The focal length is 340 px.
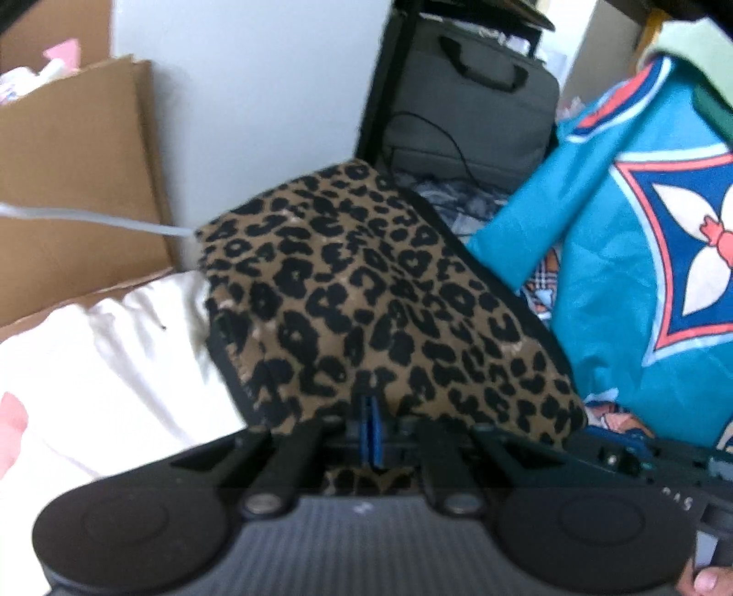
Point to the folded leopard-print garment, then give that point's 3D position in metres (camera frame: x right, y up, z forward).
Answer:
[367, 303], at (0.003, 0.014, 0.201)

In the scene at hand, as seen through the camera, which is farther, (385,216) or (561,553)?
(385,216)

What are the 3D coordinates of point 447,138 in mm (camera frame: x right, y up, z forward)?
(157, 345, 547)

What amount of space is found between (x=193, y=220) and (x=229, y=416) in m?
0.212

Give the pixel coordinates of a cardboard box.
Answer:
(73,174)

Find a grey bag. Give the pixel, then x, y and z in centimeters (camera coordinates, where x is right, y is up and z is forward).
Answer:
(472, 115), at (20.2, 38.7, 51.7)

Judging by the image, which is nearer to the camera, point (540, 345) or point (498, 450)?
point (498, 450)

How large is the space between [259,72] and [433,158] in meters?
0.404

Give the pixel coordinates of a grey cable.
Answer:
[92,220]

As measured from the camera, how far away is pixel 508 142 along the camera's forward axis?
0.550 metres

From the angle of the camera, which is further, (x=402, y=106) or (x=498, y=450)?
(x=402, y=106)

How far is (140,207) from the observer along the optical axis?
0.861 ft

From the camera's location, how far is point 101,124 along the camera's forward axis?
0.180 meters

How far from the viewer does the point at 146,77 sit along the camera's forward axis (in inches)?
6.81

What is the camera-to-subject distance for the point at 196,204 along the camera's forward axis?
0.978 feet

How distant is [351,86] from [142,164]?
221 millimetres

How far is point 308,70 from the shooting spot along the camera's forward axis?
260 mm

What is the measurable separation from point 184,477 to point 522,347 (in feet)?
0.719

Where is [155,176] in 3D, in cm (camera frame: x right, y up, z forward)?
(-18.8, 13.6, 24.7)

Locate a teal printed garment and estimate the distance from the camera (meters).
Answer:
[642, 257], 0.237 meters

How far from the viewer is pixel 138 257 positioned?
0.959 feet

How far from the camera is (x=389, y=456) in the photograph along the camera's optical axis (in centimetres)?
9.8
